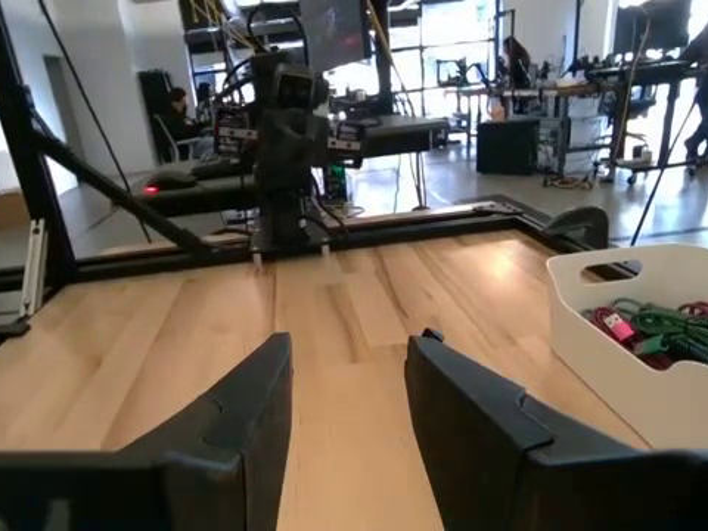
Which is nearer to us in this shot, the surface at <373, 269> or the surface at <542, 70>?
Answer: the surface at <373, 269>
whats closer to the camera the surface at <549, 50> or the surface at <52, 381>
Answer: the surface at <52, 381>
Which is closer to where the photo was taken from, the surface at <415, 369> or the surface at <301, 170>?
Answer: the surface at <415, 369>
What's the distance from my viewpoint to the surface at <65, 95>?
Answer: 4.541 m
